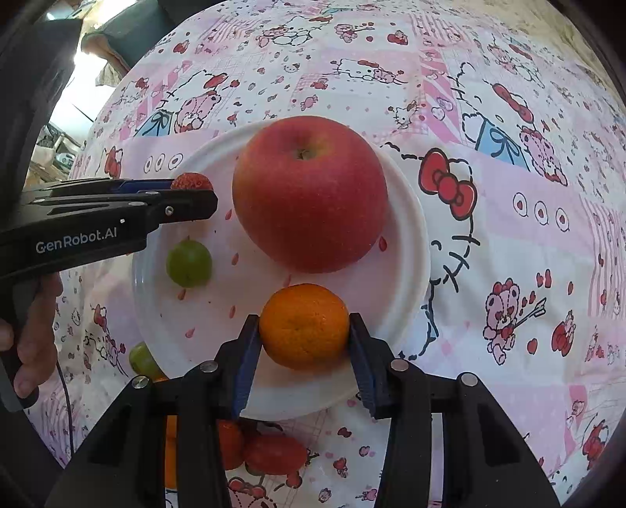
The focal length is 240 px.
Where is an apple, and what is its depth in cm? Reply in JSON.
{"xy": [309, 187], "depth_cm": 9.0}
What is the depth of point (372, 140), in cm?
14.9
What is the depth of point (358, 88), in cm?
16.5
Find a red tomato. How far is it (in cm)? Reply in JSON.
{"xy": [274, 455], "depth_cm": 9.9}
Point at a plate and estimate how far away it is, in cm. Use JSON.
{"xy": [383, 286], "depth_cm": 12.7}
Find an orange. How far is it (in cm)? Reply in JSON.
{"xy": [303, 323], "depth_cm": 9.7}
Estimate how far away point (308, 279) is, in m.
0.147
